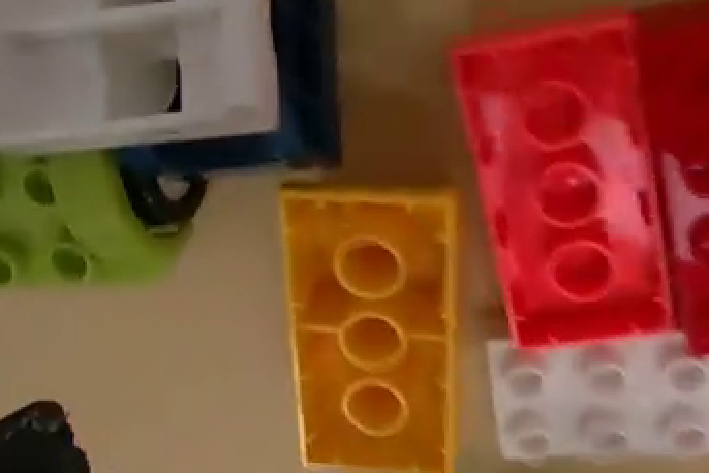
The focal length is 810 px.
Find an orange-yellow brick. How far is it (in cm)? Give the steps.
Pixel: (371, 335)
Edges: (290, 330), (455, 330)
Size in pixels = 455 - 290 = 165 px
True size: about 3.3 cm
Distance = focal length * true size / size in pixels = 810 * 3.3 / 165 = 16.2 cm
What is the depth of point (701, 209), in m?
0.144
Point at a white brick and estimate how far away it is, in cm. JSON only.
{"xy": [645, 399], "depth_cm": 17.2}
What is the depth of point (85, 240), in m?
0.147
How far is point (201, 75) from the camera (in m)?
0.107
